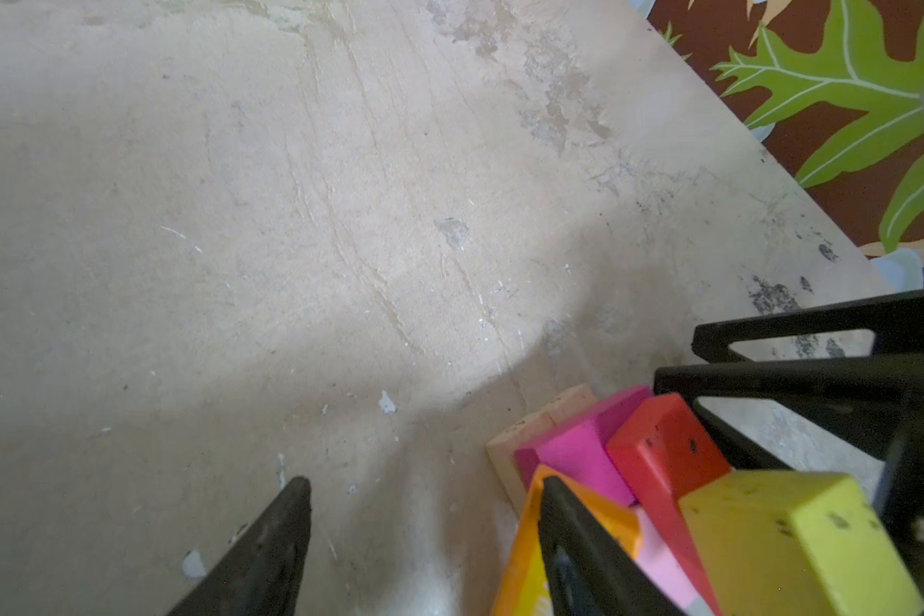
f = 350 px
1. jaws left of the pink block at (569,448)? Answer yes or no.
yes
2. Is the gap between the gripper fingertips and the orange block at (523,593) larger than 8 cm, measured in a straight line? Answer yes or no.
no
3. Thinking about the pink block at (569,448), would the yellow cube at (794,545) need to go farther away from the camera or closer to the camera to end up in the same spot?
farther
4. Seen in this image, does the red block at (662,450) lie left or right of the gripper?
right
